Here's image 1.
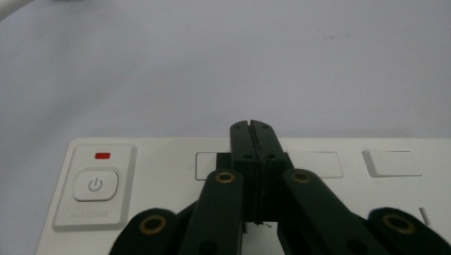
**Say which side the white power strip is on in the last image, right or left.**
left

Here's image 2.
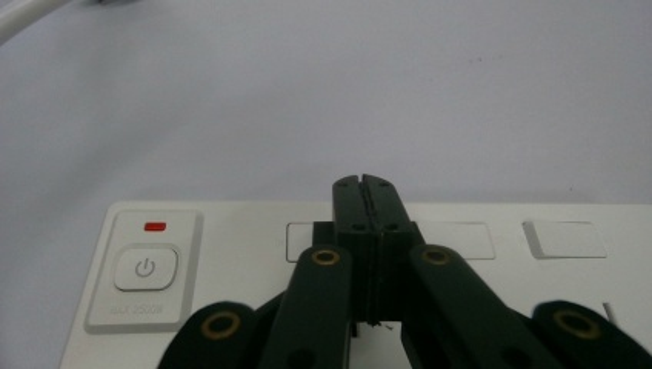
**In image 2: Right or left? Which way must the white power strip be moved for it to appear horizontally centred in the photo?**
right

